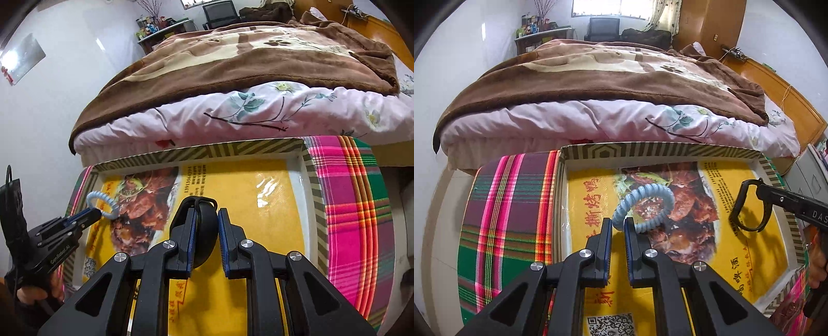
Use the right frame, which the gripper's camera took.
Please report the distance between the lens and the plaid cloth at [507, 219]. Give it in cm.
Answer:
About 13.4 centimetres
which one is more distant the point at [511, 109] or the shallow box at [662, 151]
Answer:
The point at [511, 109]
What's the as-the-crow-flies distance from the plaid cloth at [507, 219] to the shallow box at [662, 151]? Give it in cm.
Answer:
About 18.9 centimetres
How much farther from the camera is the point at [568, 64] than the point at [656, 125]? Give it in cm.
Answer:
About 12.9 centimetres
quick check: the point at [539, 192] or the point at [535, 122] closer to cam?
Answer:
The point at [539, 192]
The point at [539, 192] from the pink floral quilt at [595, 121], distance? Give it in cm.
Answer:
About 24.4 centimetres
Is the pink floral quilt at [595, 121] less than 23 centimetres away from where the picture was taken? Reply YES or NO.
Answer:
NO
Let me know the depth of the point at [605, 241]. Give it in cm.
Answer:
About 9.0 centimetres
